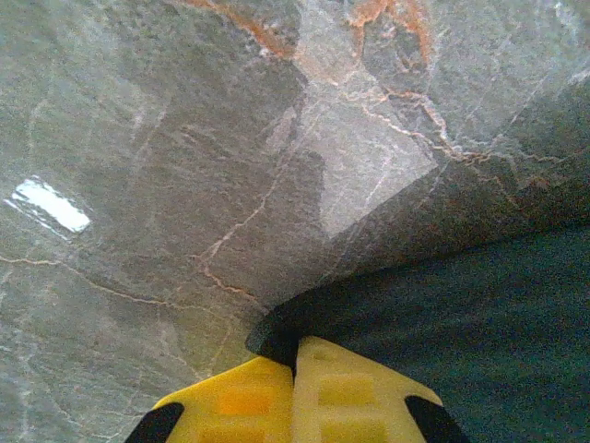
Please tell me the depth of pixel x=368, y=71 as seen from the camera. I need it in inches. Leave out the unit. 2.7
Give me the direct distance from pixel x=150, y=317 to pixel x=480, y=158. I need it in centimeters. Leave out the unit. 8.2
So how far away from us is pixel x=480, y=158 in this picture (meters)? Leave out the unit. 0.081
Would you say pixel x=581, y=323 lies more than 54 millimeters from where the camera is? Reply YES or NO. YES
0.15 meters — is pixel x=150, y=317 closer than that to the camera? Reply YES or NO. YES
